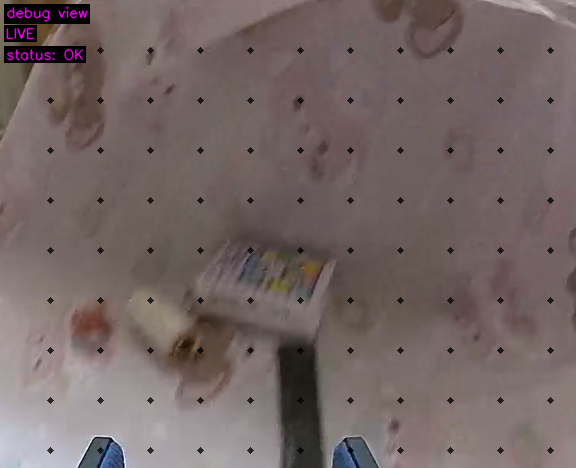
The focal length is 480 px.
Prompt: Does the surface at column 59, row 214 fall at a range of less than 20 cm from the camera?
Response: no

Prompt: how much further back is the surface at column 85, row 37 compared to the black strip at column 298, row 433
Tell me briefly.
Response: Estimated 9.6 cm.

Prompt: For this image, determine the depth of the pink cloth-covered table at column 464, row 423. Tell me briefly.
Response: Depth: 22.4 cm.

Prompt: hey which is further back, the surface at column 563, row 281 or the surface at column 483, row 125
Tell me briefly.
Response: The surface at column 563, row 281, by depth.

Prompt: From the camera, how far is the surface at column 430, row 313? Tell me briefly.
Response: Looks like 29.7 cm.

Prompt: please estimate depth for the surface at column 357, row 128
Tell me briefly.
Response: Looks like 26.8 cm.

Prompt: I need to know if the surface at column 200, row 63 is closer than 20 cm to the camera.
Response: no

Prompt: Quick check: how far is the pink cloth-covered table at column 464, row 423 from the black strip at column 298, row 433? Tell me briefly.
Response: ~8.8 cm

